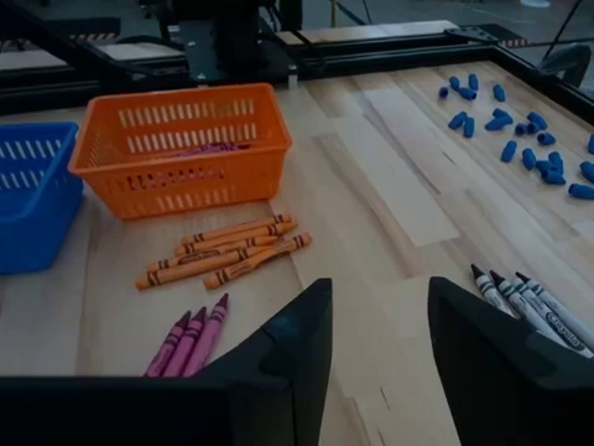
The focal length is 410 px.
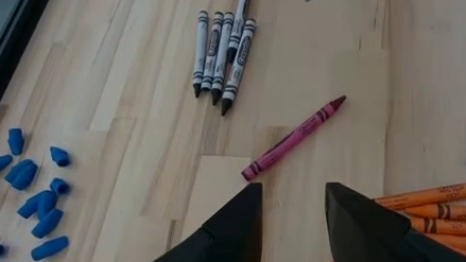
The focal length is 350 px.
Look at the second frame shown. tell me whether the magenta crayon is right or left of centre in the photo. right
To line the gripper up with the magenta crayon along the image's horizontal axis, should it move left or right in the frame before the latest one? left
